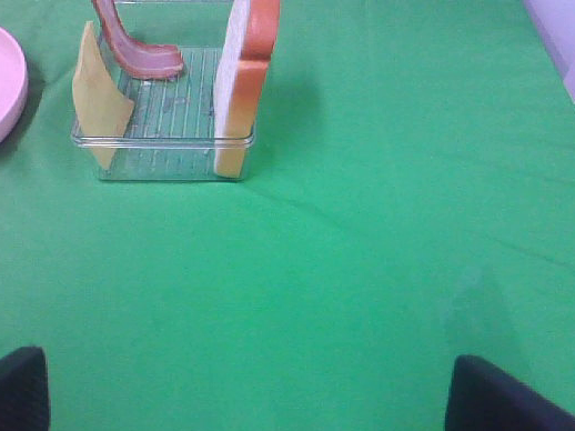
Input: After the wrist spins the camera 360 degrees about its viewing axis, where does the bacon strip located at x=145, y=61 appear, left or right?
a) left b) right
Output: a
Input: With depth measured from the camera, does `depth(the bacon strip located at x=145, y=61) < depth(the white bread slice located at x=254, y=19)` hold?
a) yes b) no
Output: b
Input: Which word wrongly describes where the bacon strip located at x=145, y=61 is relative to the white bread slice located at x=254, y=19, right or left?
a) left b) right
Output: b
